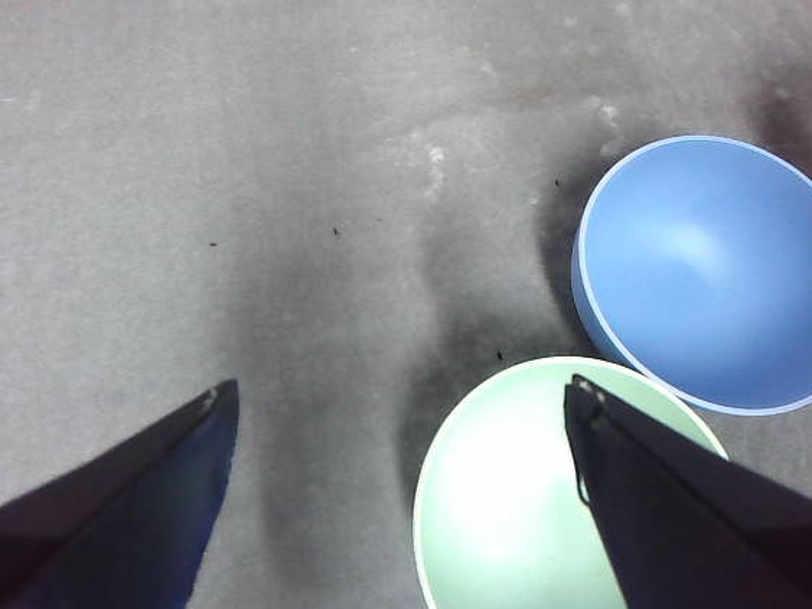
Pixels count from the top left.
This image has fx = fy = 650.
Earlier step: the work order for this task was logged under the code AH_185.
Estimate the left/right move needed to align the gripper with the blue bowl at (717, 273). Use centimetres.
18.6 centimeters right
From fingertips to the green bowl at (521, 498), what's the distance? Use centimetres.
Approx. 24.3 centimeters
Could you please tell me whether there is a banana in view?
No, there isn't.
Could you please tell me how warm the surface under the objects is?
I'm sorry, but the surface's temperature can't be told from a photo.
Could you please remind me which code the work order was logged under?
It was AH_185.
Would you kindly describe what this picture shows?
A blue bowl and a pale green bowl sit close together on a worn grey surface, with two dark gripper fingers reaching in from the bottom corners.
